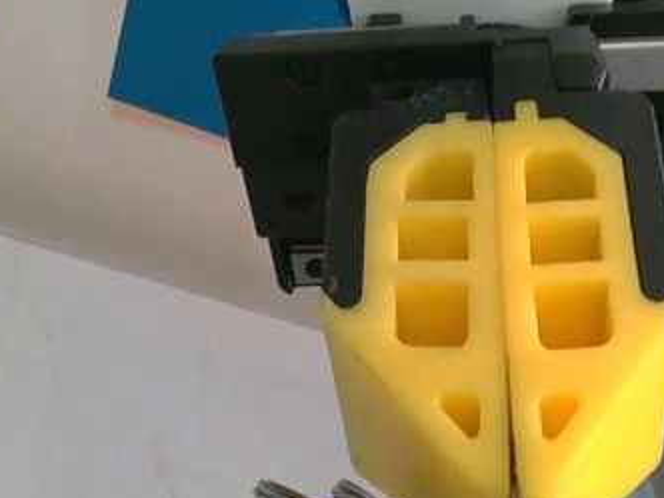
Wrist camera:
The spot at 427,57 vs the spot at 553,445: how much deeper into the scene is the first (cm)?
5cm
Given the spot at 65,265 and the spot at 587,51, return the one closer to the camera.
the spot at 587,51
In this picture, how far from the camera is the spot at 515,175 (cm)?
12cm
From where the camera stands, is the spot at 239,345 or the spot at 369,257 closer?
the spot at 369,257
